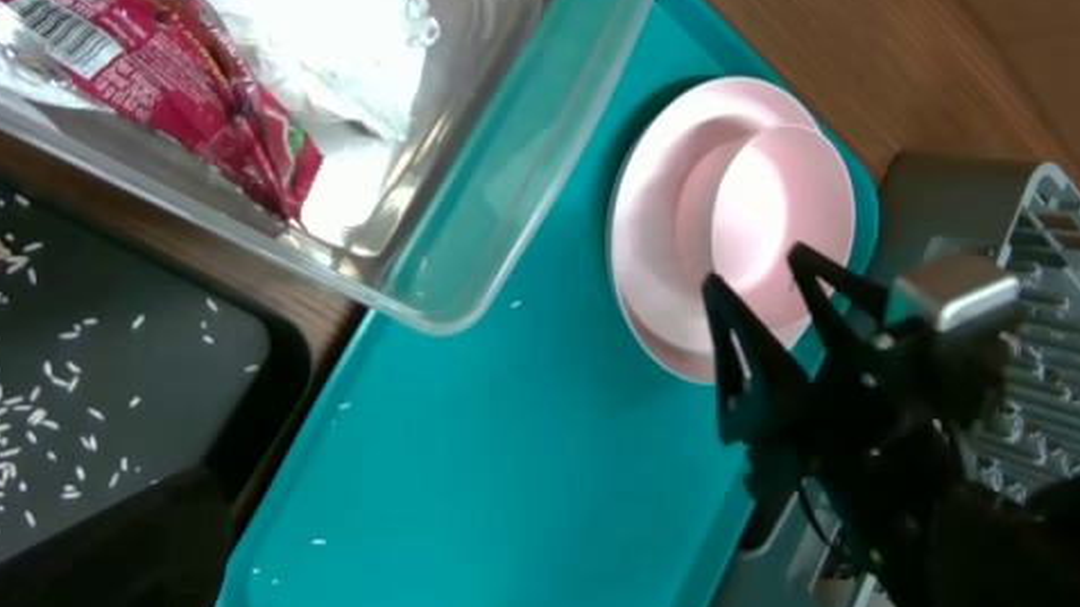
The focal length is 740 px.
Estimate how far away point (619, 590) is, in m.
0.459
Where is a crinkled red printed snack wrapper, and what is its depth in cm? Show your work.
Position in the image: (130, 32)
Edges: (128, 118), (200, 0)
Span in the image = √((200 − 128)² + (118 − 0)²) = 138 px
True span ≈ 5.0 cm
Depth = focal length × true span ÷ span in the image = 740 × 5.0 ÷ 138 = 26.8 cm
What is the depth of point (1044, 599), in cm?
7.3
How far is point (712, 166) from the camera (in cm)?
42.2
